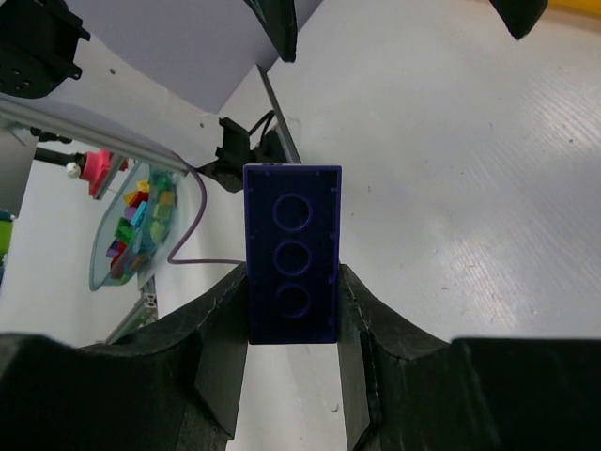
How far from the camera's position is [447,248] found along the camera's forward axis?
1.281ft

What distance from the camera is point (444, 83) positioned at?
1.438ft

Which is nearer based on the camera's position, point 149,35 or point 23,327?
point 149,35

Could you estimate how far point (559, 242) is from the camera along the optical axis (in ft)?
1.044

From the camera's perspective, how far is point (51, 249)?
1642 mm

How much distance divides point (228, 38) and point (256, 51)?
0.062 metres

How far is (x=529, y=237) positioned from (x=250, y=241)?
308 mm

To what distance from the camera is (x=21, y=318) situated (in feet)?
5.482

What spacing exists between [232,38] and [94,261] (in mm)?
737

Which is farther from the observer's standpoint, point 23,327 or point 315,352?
point 23,327

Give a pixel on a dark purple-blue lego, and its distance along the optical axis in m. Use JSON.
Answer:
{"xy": [292, 255], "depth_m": 0.126}

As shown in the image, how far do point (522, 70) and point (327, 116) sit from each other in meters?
0.281

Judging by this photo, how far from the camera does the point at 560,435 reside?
1.15 inches

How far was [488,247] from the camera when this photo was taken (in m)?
0.361

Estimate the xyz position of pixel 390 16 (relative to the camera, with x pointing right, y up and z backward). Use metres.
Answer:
(0.120, 0.301, -0.531)

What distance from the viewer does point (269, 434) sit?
0.527 m

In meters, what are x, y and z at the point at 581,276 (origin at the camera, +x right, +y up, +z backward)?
(0.227, -0.044, -0.301)

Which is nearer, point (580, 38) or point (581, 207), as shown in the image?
point (581, 207)
